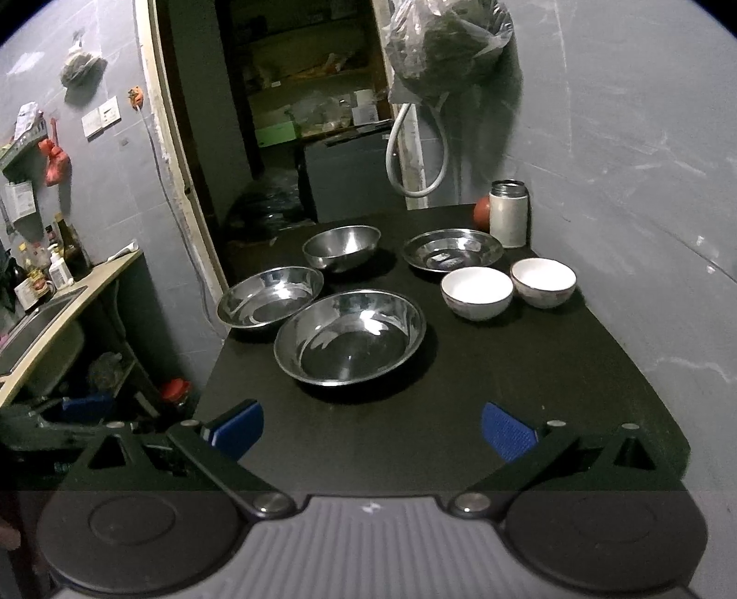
Which one is more distant from the lens: the spot at (423,546) or the spot at (631,458)? -> The spot at (631,458)
Please tell me the depth of the spot at (334,194) as seen from the camera. -> 1.359 m
Please identify which of the spot at (319,76) and the spot at (423,172) is nearest the camera. -> The spot at (423,172)
Give me the depth of the spot at (154,98). -> 0.784 m
What's the z-distance of the spot at (599,316) from the camera? -> 0.357 m
